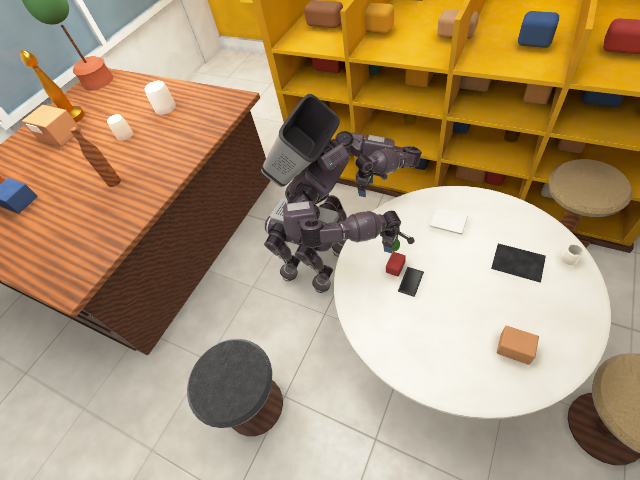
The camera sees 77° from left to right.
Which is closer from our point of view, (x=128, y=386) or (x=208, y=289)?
(x=128, y=386)

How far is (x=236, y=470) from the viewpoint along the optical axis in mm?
2287

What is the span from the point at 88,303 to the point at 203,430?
3.339ft

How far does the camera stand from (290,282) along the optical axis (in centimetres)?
298.1

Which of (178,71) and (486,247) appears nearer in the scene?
(486,247)

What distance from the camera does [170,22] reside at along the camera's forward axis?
4.46 meters

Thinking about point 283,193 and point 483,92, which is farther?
point 283,193

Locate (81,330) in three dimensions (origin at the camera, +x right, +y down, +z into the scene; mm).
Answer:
(-1778, 675, 2988)

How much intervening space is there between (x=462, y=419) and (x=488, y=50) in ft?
7.03

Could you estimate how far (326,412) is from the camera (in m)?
2.40

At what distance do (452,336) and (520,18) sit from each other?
2075 millimetres

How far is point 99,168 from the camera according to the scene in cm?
242.6

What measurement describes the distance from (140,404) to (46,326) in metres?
1.11

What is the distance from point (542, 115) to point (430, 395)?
183.7 centimetres

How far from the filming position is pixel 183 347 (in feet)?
9.15

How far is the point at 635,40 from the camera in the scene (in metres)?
2.07

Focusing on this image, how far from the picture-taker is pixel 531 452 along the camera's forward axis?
2.14m

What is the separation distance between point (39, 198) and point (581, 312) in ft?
10.23

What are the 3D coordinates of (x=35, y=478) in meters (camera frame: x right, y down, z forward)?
(-1.713, 1.436, 2.414)

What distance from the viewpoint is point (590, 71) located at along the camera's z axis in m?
2.11

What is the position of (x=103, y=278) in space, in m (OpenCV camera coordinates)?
(-1.157, 0.206, 2.142)

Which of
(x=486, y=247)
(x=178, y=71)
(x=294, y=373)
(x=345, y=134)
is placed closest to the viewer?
(x=486, y=247)

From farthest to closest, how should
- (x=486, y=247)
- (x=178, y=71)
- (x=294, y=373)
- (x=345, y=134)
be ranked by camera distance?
(x=178, y=71)
(x=294, y=373)
(x=345, y=134)
(x=486, y=247)
